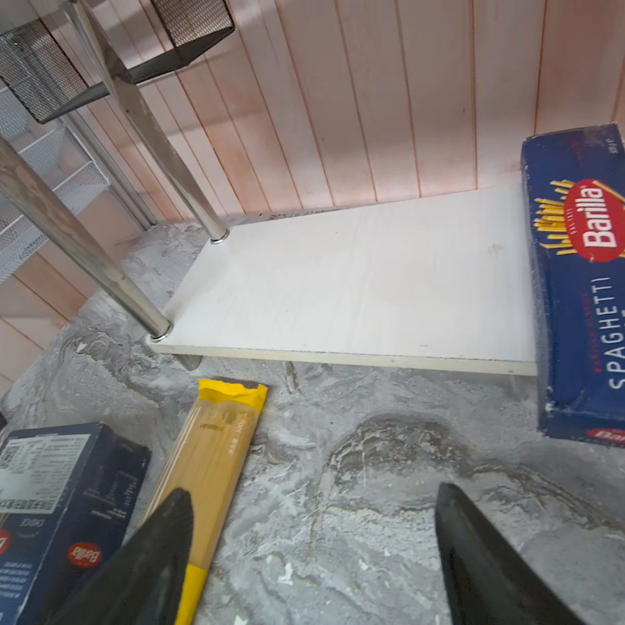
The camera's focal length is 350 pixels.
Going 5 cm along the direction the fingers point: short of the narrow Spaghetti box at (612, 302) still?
Yep

